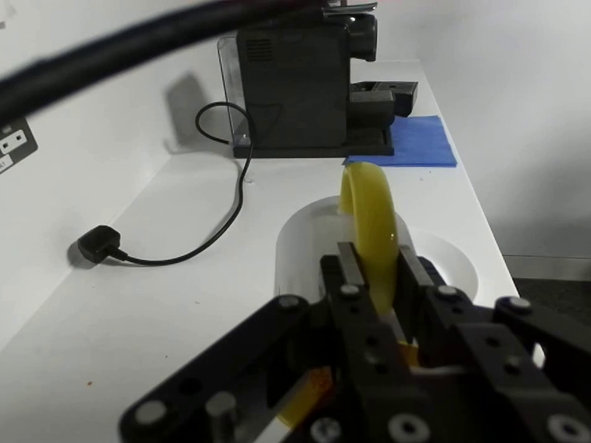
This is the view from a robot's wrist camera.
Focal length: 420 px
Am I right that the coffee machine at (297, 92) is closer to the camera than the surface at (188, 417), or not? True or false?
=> false
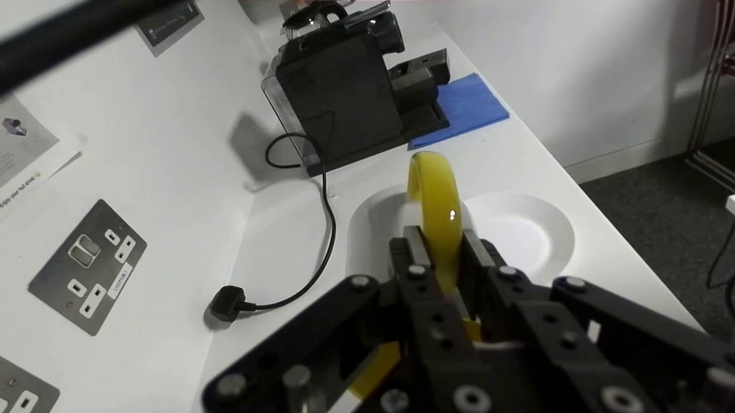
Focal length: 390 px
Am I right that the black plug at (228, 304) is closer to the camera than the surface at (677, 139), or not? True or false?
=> true
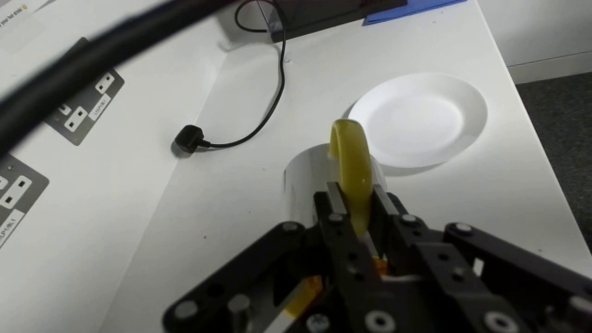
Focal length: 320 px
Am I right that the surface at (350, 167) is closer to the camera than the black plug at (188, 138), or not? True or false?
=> true
